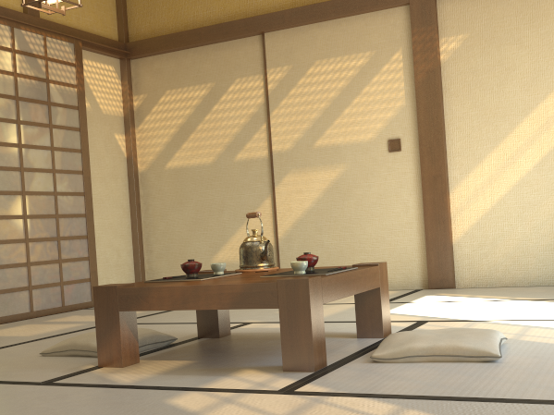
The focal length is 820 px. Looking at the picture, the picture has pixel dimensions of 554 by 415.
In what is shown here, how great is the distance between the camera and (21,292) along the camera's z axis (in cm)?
599

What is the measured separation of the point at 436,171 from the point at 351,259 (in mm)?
989

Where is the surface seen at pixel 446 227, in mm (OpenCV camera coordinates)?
(1284, 158, 6374)

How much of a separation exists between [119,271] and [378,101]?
2727 millimetres

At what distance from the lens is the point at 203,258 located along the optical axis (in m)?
7.36

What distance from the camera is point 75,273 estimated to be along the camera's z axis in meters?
6.59

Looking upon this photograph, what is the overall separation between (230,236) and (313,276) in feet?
13.5

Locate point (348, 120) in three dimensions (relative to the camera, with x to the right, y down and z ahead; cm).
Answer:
(57, -71, 678)

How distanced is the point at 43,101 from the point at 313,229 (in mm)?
2433

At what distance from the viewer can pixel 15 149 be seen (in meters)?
6.06

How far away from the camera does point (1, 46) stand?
6002 millimetres

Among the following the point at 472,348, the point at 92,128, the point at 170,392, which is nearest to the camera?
the point at 170,392

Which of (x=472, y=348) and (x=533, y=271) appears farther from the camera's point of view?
(x=533, y=271)

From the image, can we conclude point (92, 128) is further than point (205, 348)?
Yes

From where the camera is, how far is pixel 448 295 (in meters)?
5.82

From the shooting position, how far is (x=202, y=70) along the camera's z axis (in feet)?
24.1

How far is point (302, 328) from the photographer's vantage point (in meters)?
3.08

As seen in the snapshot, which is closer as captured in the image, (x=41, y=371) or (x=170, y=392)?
(x=170, y=392)

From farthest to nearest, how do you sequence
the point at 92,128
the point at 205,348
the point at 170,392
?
the point at 92,128, the point at 205,348, the point at 170,392

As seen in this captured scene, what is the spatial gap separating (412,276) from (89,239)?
2665 mm

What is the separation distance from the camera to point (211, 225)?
24.0 ft

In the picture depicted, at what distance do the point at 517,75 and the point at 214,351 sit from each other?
3.62 meters

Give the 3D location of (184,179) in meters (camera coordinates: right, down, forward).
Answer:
(-0.84, -0.25, 7.44)
